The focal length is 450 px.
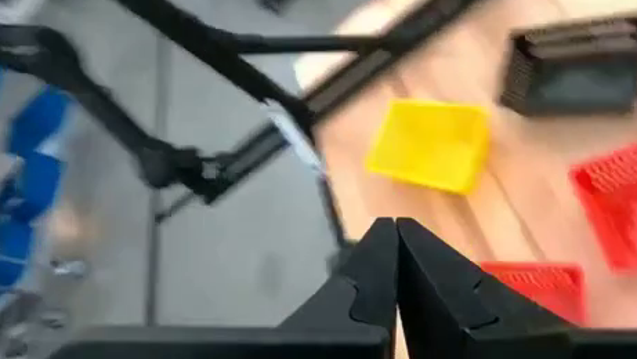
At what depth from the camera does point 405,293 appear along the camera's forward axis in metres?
0.090

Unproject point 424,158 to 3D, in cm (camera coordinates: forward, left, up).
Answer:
(63.0, -15.2, 3.1)

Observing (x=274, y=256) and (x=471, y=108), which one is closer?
(x=471, y=108)

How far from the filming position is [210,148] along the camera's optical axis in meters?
2.541

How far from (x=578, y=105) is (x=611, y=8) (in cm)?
15.5

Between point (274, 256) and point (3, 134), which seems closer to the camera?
point (274, 256)

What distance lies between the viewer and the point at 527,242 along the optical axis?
1.630 feet

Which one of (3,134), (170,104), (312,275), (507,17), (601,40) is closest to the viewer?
(601,40)

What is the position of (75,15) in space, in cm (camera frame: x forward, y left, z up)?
(556.0, 294.8, 199.7)

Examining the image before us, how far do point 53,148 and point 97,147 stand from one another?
33.0cm

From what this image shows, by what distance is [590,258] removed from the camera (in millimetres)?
449

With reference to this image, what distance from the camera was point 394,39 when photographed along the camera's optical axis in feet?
2.310

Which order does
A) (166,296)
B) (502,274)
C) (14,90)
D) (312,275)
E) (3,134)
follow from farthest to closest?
(14,90)
(3,134)
(166,296)
(312,275)
(502,274)

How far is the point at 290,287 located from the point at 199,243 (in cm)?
74.1

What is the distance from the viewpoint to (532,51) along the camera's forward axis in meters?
0.560

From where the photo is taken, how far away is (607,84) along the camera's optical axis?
497 millimetres

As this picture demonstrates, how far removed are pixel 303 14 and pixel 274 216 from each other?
1.155 metres

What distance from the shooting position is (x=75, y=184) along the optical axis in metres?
3.723

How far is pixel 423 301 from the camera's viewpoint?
78mm

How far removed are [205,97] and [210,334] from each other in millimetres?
2920

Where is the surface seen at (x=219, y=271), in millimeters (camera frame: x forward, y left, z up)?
(2207, 471, -437)

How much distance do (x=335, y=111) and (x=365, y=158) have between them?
0.132 metres

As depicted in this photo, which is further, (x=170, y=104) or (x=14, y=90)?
(x=14, y=90)
